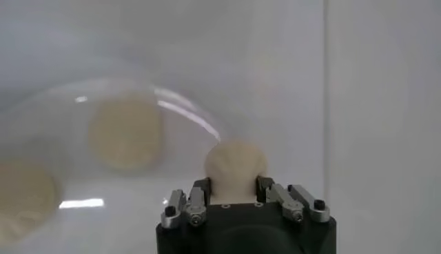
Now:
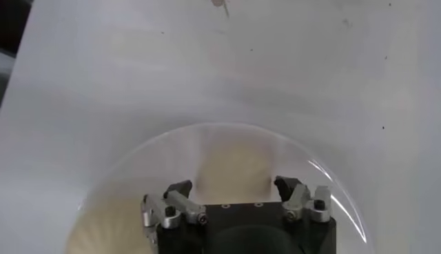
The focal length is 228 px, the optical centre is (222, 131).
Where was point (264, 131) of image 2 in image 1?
[154, 85]
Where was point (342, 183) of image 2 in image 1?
[224, 125]
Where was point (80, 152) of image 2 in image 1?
out of view
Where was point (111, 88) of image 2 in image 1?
out of view
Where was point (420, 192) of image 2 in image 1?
[279, 127]
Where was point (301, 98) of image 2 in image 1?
[186, 57]
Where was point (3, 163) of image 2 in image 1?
out of view
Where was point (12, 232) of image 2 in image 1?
out of view
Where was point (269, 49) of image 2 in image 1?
[154, 11]
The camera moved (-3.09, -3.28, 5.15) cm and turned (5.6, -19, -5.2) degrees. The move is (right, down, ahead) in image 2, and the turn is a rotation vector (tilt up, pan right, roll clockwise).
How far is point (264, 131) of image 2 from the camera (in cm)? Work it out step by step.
Same point in image 1: (154, 85)
Lens distortion: small
Without the rotation = (154, 85) rotated by (-5.6, 19, 5.2) degrees = (235, 107)
Disparity in x = 235 - 264 = -29 px
Pixels from centre = 235 - 222 = 13 px
Depth = (focal length * move right - pixels from centre * move ahead) / disparity = (228 * (-3.09) - 13 * 5.15) / (-29) = (-704.52 - 66.95) / (-29) = -771.47 / (-29) = 26.6 cm
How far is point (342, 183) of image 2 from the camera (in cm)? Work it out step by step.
Same point in image 1: (224, 125)
Lens distortion: small
Without the rotation = (224, 125) rotated by (-5.6, 19, 5.2) degrees = (302, 152)
Disparity in x = 302 - 342 = -40 px
Pixels from centre = 302 - 222 = 80 px
Depth = (focal length * move right - pixels from centre * move ahead) / disparity = (228 * (-3.09) - 80 * 5.15) / (-40) = (-704.52 - 412) / (-40) = -1116.52 / (-40) = 27.9 cm
